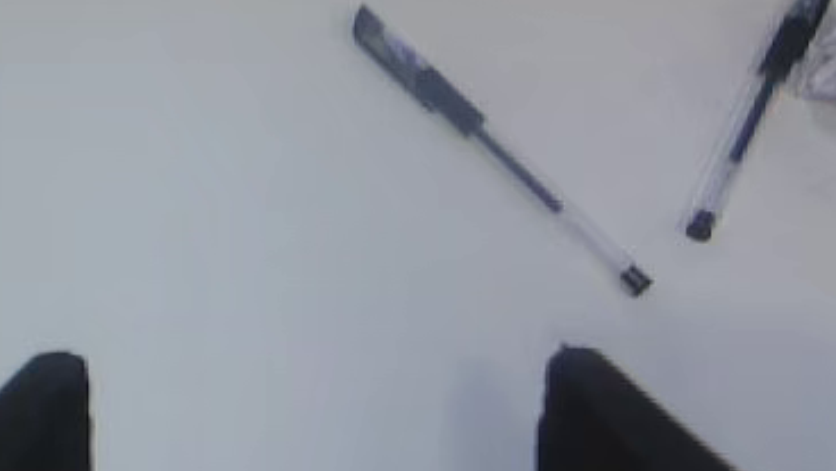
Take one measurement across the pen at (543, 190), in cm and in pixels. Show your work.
True size: about 14.7 cm
Edge pixels: (356, 20), (647, 285)
Size in the image = sqrt((647 - 356)^2 + (285 - 20)^2) = 394 px
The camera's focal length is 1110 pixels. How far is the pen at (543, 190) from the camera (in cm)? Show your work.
Distance = focal length * true size / size in the image = 1110 * 14.7 / 394 = 41.4 cm
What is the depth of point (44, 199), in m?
0.397
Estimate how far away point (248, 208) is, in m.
0.399
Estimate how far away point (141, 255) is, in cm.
38.7
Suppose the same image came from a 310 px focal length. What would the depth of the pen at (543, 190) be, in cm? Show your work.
Distance = focal length * true size / size in the image = 310 * 14.7 / 394 = 11.6 cm
